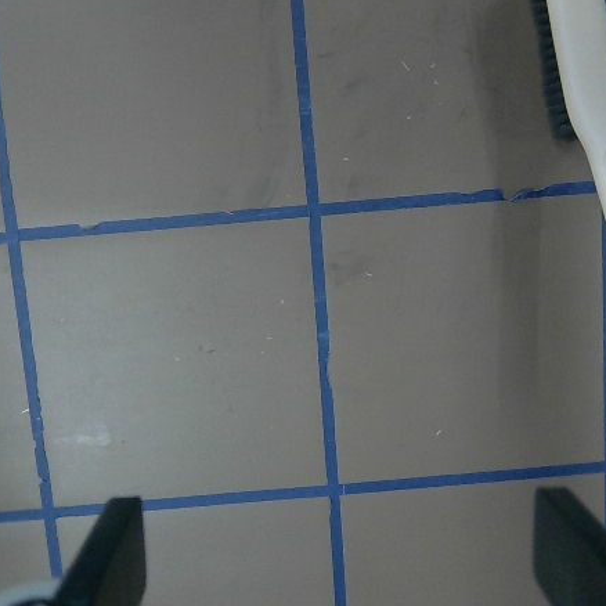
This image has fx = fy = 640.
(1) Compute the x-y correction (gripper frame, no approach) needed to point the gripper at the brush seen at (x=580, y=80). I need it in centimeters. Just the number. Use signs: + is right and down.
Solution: [19, -16]
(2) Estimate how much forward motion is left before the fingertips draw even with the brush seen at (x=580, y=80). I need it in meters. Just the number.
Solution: 0.31
